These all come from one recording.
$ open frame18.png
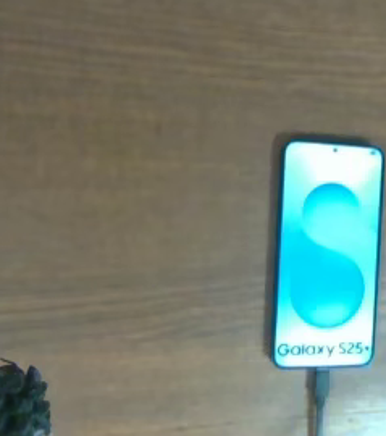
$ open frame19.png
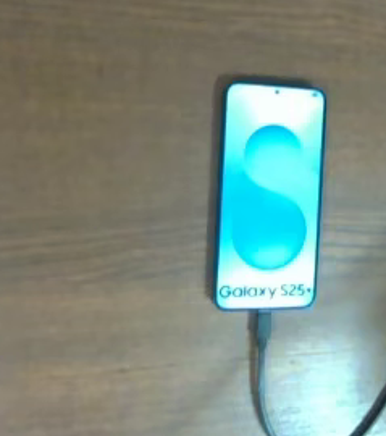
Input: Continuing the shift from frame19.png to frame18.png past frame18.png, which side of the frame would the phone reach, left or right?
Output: Right
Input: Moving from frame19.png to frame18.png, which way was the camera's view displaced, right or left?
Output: Left
